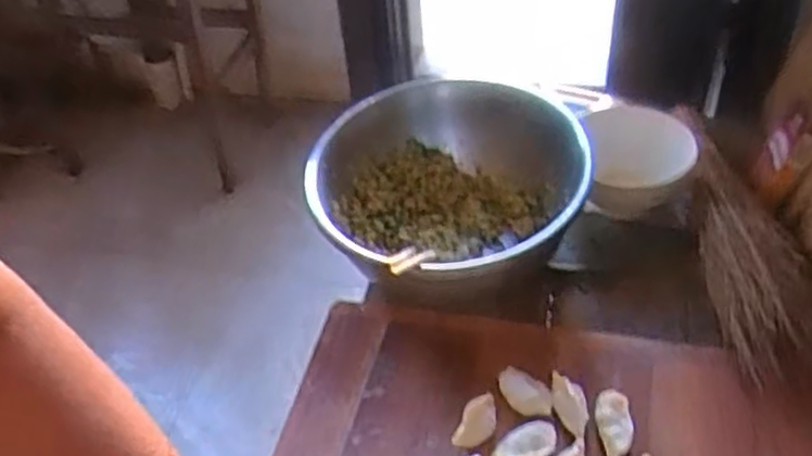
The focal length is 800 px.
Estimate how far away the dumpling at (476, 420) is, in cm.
64.2
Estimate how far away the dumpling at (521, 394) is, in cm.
66.7
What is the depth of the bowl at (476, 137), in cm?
80.6
